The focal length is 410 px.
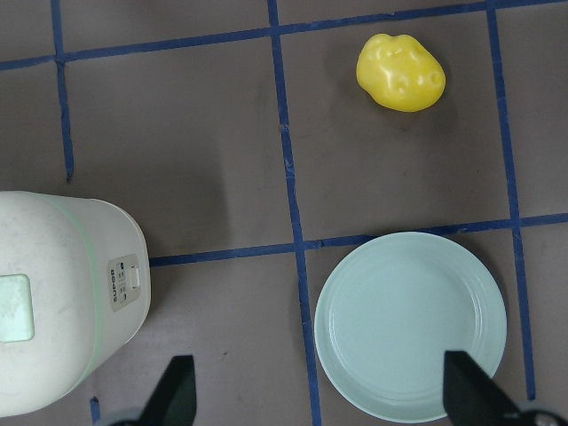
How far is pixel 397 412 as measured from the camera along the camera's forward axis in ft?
1.457

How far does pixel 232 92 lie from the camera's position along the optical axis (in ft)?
1.508

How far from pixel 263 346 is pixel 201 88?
0.979 ft

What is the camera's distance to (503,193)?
0.455 meters

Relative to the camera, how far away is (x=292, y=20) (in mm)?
458

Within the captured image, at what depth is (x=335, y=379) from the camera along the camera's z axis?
44.1 cm

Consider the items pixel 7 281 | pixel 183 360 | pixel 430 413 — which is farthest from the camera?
pixel 430 413

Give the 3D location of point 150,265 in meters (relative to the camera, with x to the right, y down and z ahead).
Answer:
(-0.157, 0.063, 0.462)

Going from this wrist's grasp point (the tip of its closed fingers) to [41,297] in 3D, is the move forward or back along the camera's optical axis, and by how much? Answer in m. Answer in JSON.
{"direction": "forward", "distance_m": 0.121}

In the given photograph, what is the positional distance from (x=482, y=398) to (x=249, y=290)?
359mm

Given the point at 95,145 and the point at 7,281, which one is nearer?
the point at 7,281

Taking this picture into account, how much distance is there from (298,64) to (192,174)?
6.75 inches

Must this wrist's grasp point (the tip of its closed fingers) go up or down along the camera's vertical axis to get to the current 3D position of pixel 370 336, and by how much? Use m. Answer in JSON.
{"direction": "down", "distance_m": 0.079}

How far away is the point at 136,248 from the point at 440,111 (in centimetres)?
35.5

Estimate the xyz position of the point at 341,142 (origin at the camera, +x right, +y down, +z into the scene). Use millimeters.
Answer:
(58, -76, 458)

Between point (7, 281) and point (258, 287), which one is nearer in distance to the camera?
point (7, 281)

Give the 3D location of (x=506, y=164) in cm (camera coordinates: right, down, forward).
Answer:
(24.1, -5.1, 45.4)

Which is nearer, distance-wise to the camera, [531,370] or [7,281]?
[7,281]

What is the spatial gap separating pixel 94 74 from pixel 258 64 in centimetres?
18.6

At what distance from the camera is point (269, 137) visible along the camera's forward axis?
18.08 inches

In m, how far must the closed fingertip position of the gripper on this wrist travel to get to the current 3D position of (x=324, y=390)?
0.334

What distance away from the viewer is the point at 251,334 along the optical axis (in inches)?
18.16

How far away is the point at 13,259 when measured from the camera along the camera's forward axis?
0.913ft

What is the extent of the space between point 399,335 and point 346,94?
0.895 ft

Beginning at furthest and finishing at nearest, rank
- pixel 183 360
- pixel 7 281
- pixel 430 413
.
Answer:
pixel 430 413 → pixel 7 281 → pixel 183 360

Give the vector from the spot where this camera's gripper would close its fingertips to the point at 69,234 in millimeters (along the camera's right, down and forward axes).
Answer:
(-172, -42, 140)

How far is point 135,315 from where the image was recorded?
0.391 m
